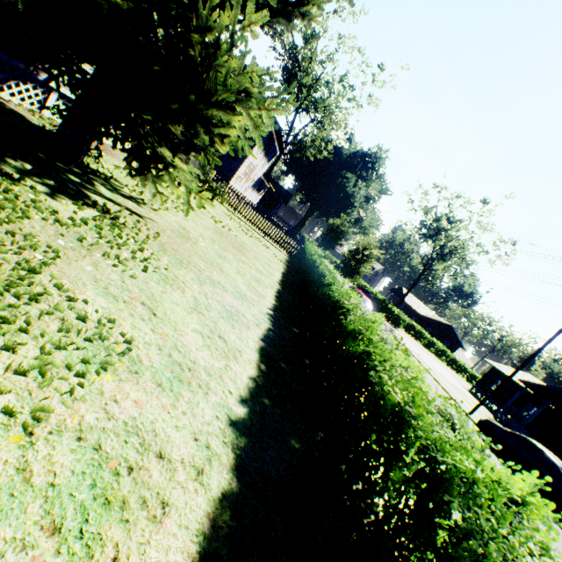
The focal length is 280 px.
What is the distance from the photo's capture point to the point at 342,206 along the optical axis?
198 ft

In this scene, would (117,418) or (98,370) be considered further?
(98,370)

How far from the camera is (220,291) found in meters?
6.71

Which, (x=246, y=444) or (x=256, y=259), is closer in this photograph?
(x=246, y=444)

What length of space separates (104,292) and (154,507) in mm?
2703

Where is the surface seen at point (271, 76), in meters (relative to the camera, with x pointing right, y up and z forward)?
(-0.25, 5.62, 7.73)

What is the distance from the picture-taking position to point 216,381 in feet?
12.7

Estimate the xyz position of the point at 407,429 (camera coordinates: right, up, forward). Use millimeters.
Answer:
(1197, -1404, 2650)

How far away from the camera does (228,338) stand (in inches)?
201

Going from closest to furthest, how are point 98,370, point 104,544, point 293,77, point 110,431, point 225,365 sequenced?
1. point 104,544
2. point 110,431
3. point 98,370
4. point 225,365
5. point 293,77

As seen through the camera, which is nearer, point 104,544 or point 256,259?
point 104,544

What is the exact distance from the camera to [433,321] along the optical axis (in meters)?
58.4

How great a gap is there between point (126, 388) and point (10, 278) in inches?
68.0

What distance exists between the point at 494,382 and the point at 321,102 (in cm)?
4575

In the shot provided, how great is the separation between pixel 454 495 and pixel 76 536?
8.38 ft

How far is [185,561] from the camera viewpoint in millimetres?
2002

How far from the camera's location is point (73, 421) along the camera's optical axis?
7.41ft

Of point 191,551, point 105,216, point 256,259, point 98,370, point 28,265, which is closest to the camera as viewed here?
point 191,551

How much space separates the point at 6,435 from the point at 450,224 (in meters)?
48.5

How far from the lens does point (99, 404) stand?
2518mm

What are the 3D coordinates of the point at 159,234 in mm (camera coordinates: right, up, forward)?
(-3020, 1145, 6977)

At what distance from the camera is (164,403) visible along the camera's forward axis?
299cm

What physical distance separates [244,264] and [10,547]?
929 centimetres
